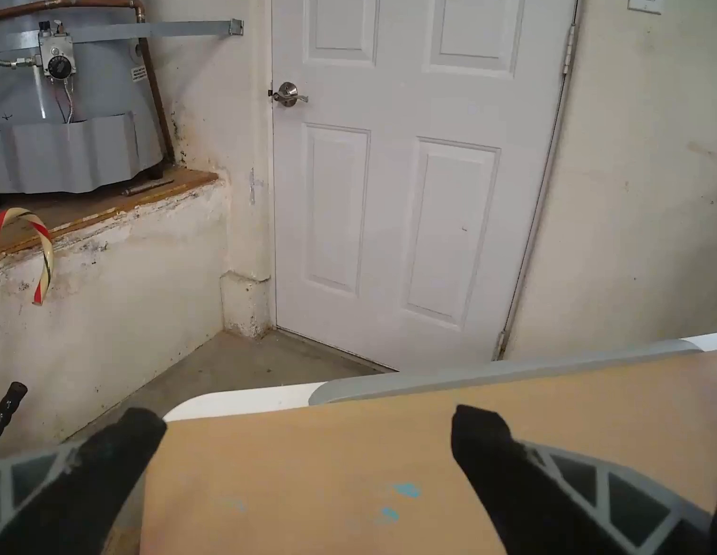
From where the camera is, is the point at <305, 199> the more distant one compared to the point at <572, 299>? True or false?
True.
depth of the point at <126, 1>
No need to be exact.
About 1.1 m.
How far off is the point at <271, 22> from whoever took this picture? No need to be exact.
About 1.3 m.
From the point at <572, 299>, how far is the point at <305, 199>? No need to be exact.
About 0.8 m.
